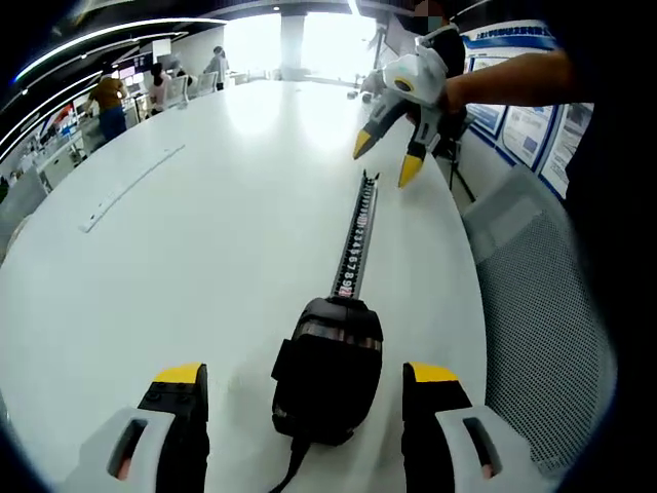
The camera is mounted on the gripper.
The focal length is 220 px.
Out of the spot at pixel (416,312) and the tape measure at (329,362), closest to the camera is the tape measure at (329,362).
Out of the spot at pixel (358,275) and the spot at pixel (262,212), closest to the camera is the spot at pixel (358,275).
Out of the spot at pixel (280,330) and the spot at pixel (341,238), closest to the camera is the spot at pixel (280,330).
The spot at pixel (223,283) has a depth from the camera of 19.3 centimeters.
